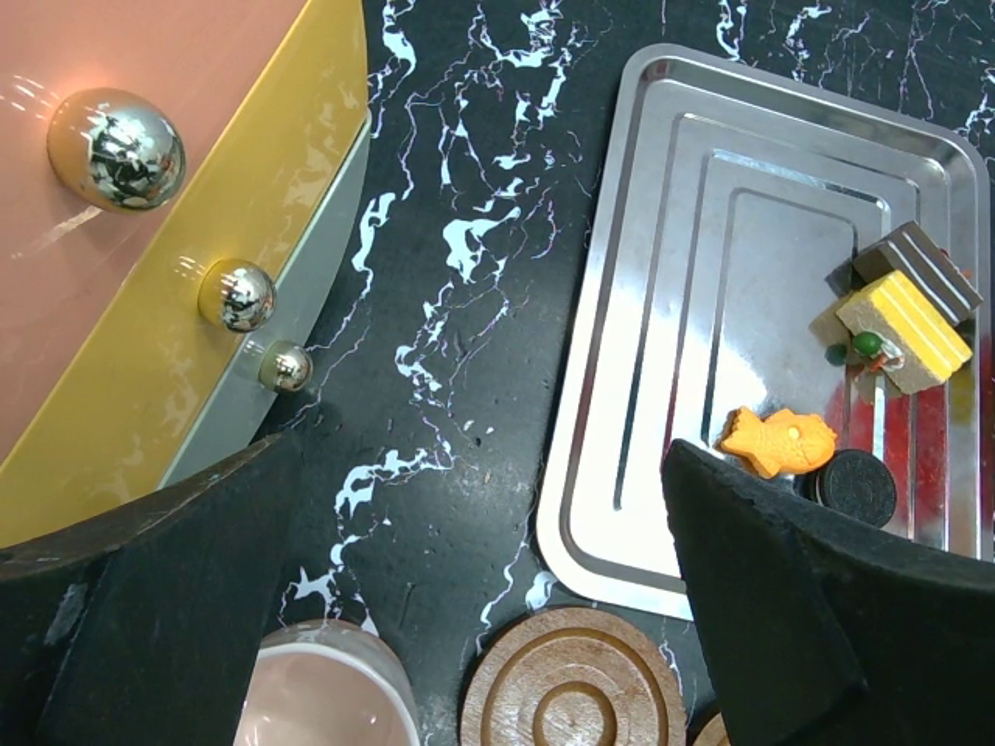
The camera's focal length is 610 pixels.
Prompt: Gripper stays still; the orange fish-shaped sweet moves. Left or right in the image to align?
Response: left

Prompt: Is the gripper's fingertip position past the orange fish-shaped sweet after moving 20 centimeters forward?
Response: yes

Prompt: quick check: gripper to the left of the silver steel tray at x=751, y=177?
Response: yes

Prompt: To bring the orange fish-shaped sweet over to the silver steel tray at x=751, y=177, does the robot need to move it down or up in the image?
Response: up

